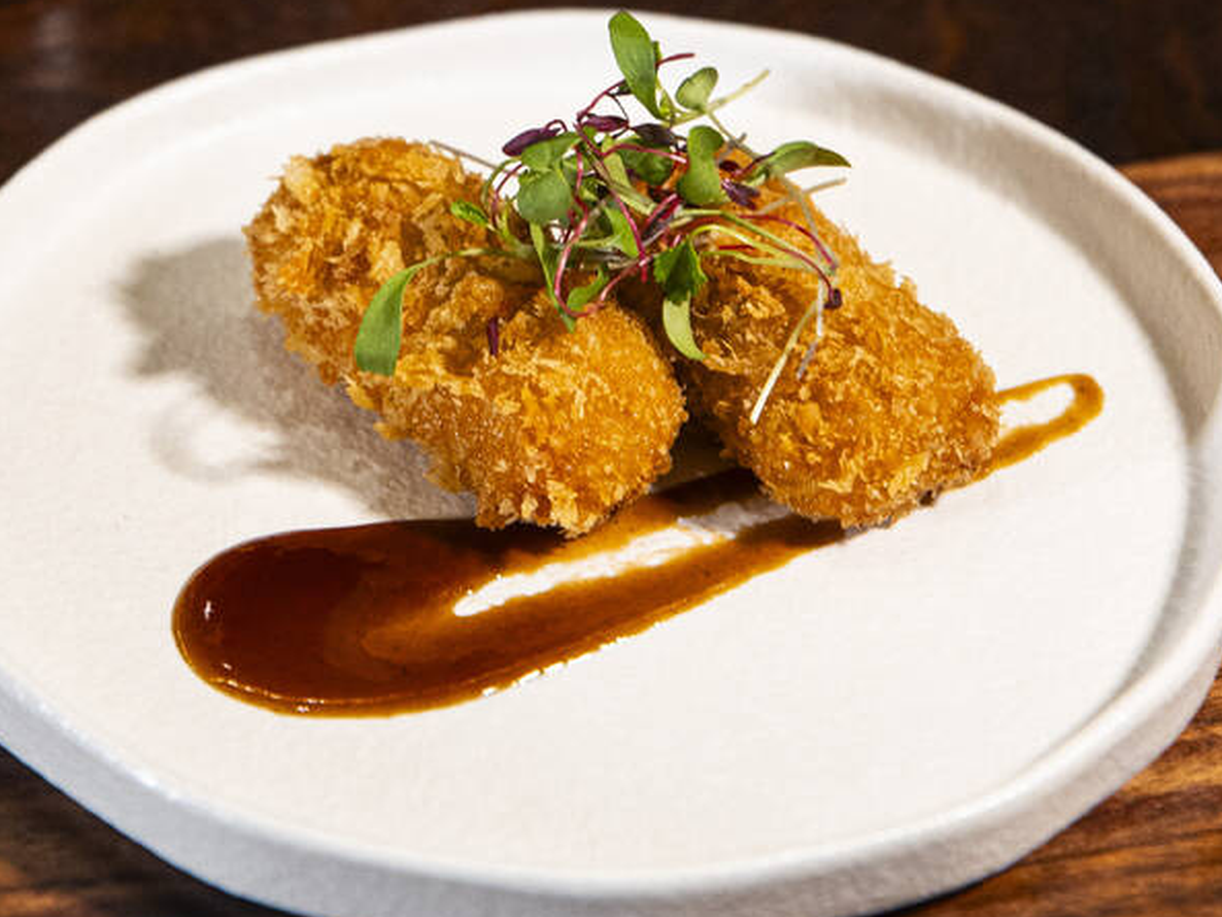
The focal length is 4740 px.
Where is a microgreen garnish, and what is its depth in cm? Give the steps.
Location: (639, 209)
Endpoints: (374, 297), (843, 163)
Size in pixels = sqrt((843 - 374)**2 + (297 - 163)**2) = 488 px
Physical size ~ 6.4 cm
Depth = focal length * physical size / size in pixels = 4740 * 6.4 / 488 = 62.2 cm
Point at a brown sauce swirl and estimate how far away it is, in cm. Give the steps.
Location: (553, 606)
Endpoints: (190, 658), (1095, 413)
Size in pixels = sqrt((1095 - 190)**2 + (658 - 413)**2) = 938 px
Physical size ~ 11.9 cm
Depth = focal length * physical size / size in pixels = 4740 * 11.9 / 938 = 60.1 cm
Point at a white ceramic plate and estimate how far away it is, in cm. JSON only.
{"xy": [627, 742], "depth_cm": 58.1}
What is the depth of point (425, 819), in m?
0.570
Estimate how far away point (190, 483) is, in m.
0.617
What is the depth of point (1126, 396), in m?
0.630
